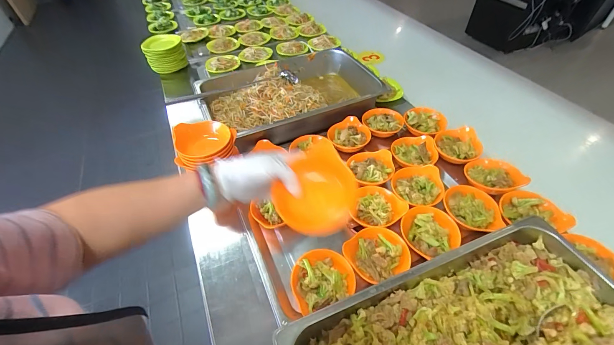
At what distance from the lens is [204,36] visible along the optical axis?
4.130ft

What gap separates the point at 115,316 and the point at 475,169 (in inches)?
28.96

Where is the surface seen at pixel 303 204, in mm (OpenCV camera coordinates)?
(-6, 45, 415)

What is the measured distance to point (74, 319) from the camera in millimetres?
204

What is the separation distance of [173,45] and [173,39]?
3.2 centimetres

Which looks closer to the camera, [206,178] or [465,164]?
[206,178]

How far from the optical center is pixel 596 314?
0.31 meters

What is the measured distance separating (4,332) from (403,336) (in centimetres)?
44.1

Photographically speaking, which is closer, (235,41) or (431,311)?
(431,311)

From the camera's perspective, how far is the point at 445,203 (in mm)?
647

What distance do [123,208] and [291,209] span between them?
0.21 metres

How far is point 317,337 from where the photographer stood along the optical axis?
1.517 feet

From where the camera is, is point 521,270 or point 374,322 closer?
point 374,322

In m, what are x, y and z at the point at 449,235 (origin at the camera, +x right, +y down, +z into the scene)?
(0.289, 0.128, 0.591)

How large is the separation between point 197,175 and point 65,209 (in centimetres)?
14.8

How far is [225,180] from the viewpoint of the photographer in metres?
0.40

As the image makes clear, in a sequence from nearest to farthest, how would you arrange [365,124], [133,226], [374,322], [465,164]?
[133,226] < [374,322] < [465,164] < [365,124]

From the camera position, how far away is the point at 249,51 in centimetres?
113.5

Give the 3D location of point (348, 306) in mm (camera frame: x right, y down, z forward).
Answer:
(63, 205, 446)

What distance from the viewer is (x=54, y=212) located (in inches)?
12.94

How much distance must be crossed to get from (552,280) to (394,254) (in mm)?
253

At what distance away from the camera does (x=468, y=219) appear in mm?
621

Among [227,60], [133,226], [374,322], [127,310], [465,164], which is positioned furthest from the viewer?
[227,60]
